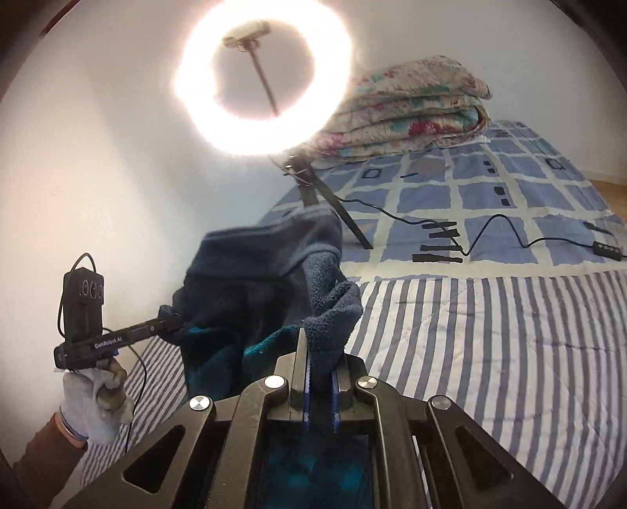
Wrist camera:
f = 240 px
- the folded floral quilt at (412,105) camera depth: 59 cm
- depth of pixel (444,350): 21 cm
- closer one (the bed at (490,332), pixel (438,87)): the bed at (490,332)
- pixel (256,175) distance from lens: 78 cm
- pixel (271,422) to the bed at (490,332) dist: 24 cm
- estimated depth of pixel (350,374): 9 cm
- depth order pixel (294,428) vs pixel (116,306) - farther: pixel (116,306)
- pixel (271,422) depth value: 7 cm
